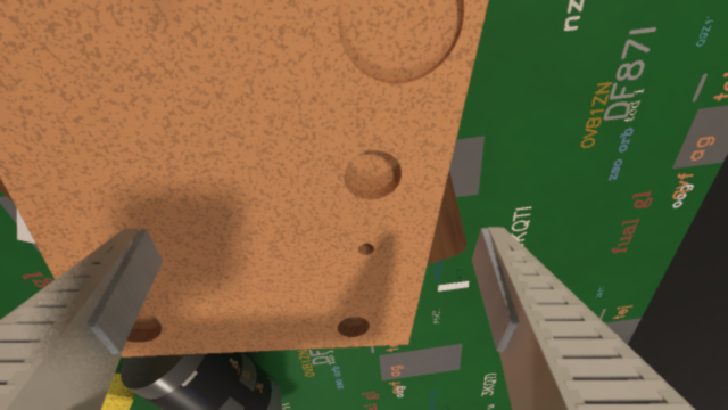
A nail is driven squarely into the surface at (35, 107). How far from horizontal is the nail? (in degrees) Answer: 90 deg
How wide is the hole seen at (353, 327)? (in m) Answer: 0.018 m
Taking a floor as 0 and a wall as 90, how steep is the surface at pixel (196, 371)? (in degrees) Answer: 50 deg
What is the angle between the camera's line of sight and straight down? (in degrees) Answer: 37 deg
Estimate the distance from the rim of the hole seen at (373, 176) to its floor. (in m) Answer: 0.007 m
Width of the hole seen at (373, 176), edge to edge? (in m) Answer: 0.024 m
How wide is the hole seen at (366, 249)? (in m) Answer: 0.008 m
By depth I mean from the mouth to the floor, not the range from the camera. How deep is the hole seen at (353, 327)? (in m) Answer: 0.008 m
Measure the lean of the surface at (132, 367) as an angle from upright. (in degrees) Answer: 0 deg
